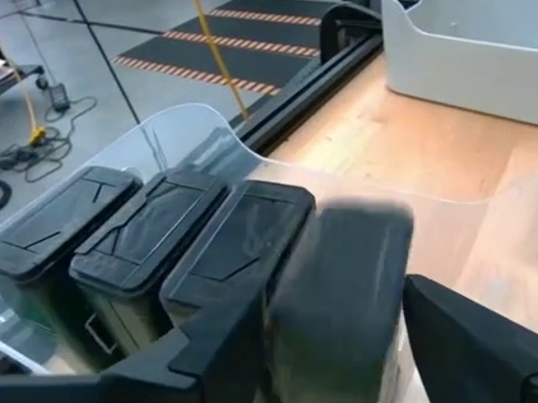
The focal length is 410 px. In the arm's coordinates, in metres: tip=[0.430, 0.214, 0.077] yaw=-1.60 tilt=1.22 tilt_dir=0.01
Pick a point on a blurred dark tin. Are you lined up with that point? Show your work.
Blurred dark tin: at (343, 300)
Going straight down, the gripper lands at: (332, 299)
Error right in the image ≈ 0.002 m
Error up in the image ≈ -0.007 m
Image right, in the arm's axes = (cos(yaw), sin(yaw)) = (cos(-1.60), sin(-1.60)) = (-0.029, -1.000)
Image up, in the arm's axes = (-sin(yaw), cos(yaw)) = (1.000, -0.029)
Move = error right × image right + error up × image up = 0.002 × (-0.029, -1.000) + (-0.007) × (1.000, -0.029) = (-0.007, -0.002) m
Target = tip + move = (0.430, 0.214) + (-0.007, -0.002) = (0.423, 0.212) m
Distance to move = √((-0.007)² + (-0.002)²) = 0.007 m
Lined up (within 0.02 m)? 0.007 < 0.02, so yes
